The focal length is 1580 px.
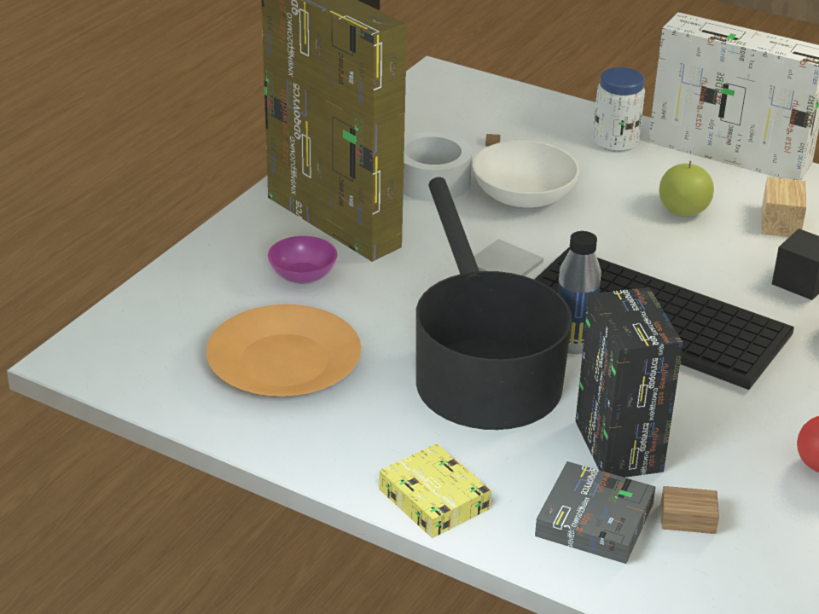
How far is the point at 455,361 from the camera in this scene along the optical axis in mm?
1662

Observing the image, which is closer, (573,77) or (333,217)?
(333,217)

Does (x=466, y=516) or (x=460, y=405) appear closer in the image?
(x=466, y=516)

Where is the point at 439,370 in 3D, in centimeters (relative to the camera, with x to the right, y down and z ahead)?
(3.2, 6.8, 168.5)

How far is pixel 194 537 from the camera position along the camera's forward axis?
283.2 cm

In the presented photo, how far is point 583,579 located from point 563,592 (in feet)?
0.09

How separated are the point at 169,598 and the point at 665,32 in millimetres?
1289

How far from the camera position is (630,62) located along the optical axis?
4454 millimetres

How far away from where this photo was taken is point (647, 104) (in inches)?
167.20

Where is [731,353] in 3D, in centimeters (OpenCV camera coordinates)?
(36.7, 5.3, 179.9)

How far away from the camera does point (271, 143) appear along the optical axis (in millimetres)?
2033

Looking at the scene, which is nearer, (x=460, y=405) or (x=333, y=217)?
(x=460, y=405)

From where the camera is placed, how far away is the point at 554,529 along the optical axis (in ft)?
5.09

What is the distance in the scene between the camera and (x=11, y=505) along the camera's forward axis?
113.84 inches

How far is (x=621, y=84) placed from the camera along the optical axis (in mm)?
2155

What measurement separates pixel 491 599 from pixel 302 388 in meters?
1.10

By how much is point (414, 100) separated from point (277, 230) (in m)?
0.41

